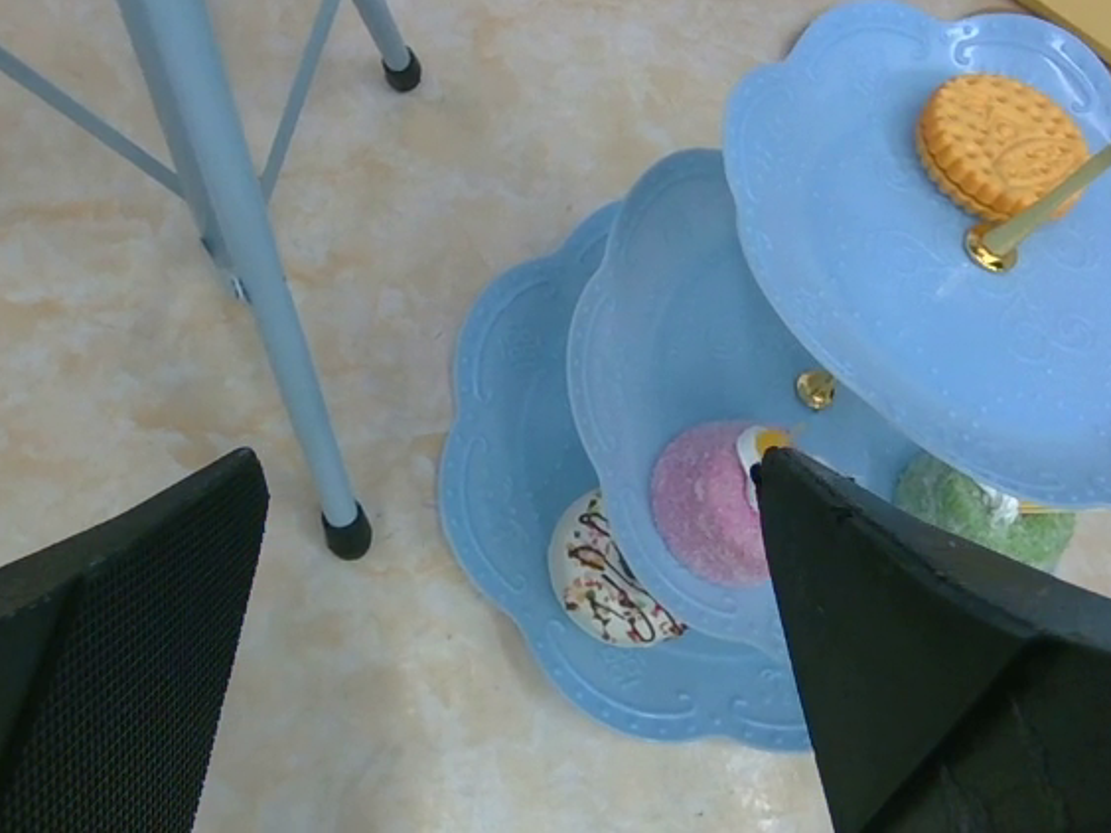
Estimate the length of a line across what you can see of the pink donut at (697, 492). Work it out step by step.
Real size ≈ 5.0 cm
Edges: (695, 427), (716, 582)
Size in the image = √((716 − 695)² + (582 − 427)²) = 156 px
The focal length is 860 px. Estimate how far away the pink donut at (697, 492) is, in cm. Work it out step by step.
Distance = focal length × real size ÷ size in the image = 860 × 5.0 ÷ 156 = 27.6 cm
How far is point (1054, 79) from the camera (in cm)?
24.1
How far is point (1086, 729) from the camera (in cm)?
6.4
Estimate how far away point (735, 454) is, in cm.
26.7
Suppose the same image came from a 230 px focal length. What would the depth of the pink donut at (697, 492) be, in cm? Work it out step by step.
Distance = focal length × real size ÷ size in the image = 230 × 5.0 ÷ 156 = 7.4 cm
